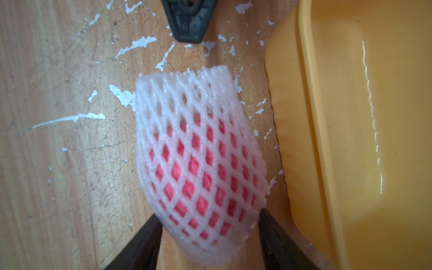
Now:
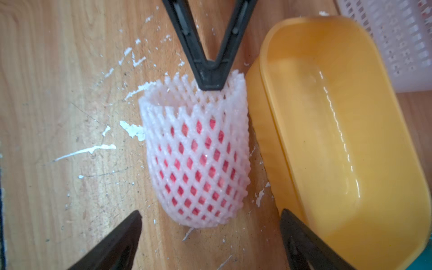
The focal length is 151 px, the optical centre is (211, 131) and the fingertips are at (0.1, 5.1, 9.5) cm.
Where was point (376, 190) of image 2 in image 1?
[404, 187]
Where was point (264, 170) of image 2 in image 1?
[278, 156]
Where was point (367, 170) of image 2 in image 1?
[396, 165]
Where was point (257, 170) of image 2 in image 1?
[270, 155]
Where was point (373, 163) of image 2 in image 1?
[408, 157]
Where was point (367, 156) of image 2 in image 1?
[402, 149]
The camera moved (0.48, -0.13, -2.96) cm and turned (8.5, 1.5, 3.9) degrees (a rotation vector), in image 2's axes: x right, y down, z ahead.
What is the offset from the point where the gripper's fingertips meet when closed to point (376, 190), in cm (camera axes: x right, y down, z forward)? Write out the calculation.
Same point in image 1: (404, 187)
Lens distortion: small
Corrected for the turn = (404, 187) rotated by (-8.5, -1.5, -3.9) degrees = (409, 198)
Disparity in x = 409 − 376 = 33 px
Pixels from centre = 409 − 211 = 198 px
Depth = (focal length × move right − pixels from centre × move ahead) / disparity = (151 × 0.48 − 198 × (-2.96)) / 33 = (72.48 − (-586.08)) / 33 = 658.56 / 33 = 20.0 cm
Right of the camera ≈ 21.9 cm
Down from the camera ≈ 7.2 cm
From the fingertips = (right, down, depth) − fingertips = (21.9, 7.2, 20.0) − (0.1, 5.1, 9.5) = (21.8, 2.1, 10.5) cm
Would closing now pinch that exact spot? no
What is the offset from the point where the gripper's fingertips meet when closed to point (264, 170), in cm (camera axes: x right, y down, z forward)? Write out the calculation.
Same point in image 1: (278, 156)
Lens distortion: small
Corrected for the turn = (278, 156) rotated by (-8.5, -1.5, -3.9) degrees = (278, 175)
Disparity in x = 278 − 264 = 14 px
Pixels from centre = 278 − 211 = 67 px
Depth = (focal length × move right − pixels from centre × move ahead) / disparity = (151 × 0.48 − 67 × (-2.96)) / 14 = (72.48 − (-198.32)) / 14 = 270.8 / 14 = 19.3 cm
Right of the camera ≈ 6.8 cm
Down from the camera ≈ 4.6 cm
From the fingertips = (right, down, depth) − fingertips = (6.8, 4.6, 19.3) − (0.1, 5.1, 9.5) = (6.7, -0.5, 9.8) cm
Would closing now pinch that exact spot? no
